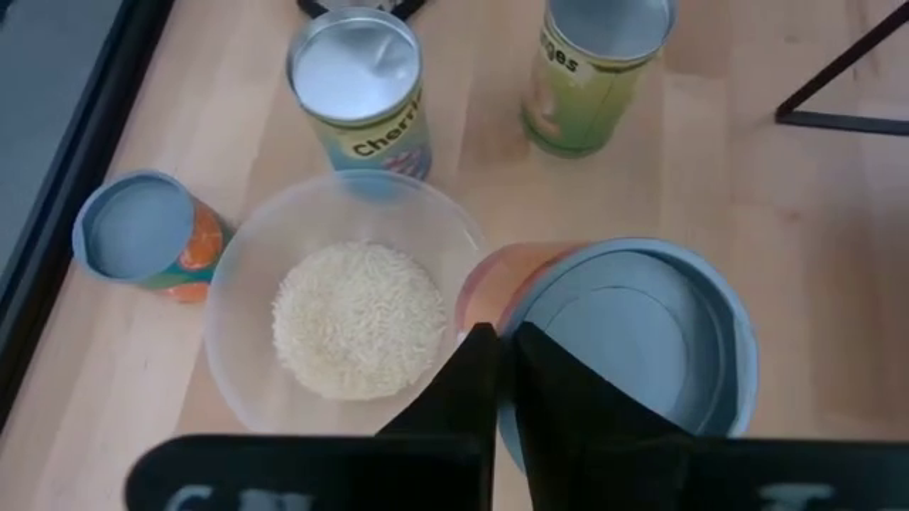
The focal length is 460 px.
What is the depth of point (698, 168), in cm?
32.0
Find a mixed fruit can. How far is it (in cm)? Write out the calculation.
Pixel: (149, 234)
Endpoints: (131, 283), (173, 179)
Span in pixels = √((173 - 131)² + (283 - 179)²) = 112 px
True span ≈ 6.1 cm
Distance from the camera = focal length · true span / span in pixels = 460 · 6.1 / 112 = 25.1 cm
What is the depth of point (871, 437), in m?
0.270
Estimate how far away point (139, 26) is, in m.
0.336
